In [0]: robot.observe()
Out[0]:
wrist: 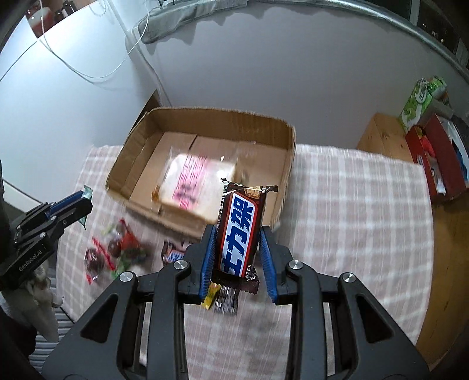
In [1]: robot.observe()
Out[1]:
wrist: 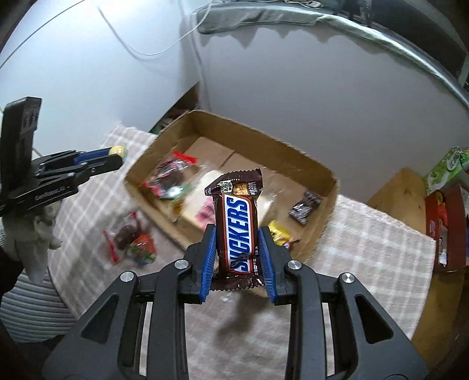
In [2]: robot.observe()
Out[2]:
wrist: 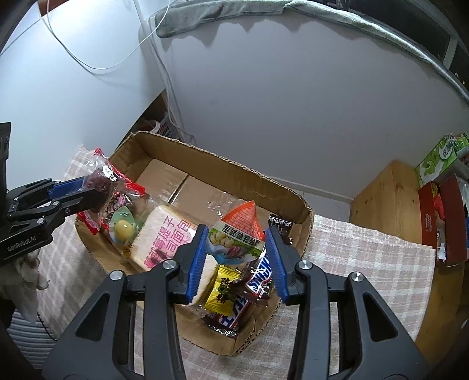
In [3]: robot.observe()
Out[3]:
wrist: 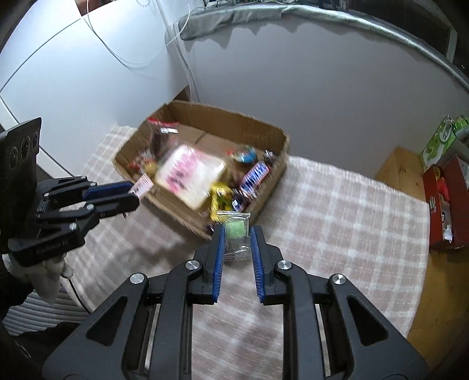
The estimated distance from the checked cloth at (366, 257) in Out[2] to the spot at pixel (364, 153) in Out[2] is 556 mm.
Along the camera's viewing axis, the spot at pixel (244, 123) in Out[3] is 262 mm out.
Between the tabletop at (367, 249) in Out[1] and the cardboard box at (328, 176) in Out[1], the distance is 132 mm.
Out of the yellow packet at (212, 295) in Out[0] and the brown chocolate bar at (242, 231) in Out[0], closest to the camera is the brown chocolate bar.
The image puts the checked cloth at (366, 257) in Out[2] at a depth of 177 mm.
